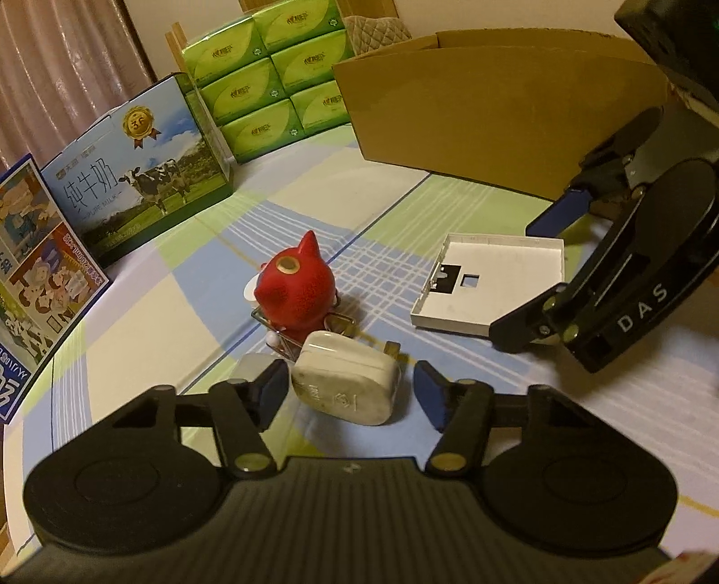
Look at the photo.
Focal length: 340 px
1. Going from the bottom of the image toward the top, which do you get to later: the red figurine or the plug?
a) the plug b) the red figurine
b
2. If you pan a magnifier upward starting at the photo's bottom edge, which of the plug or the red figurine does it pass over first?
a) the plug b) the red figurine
a
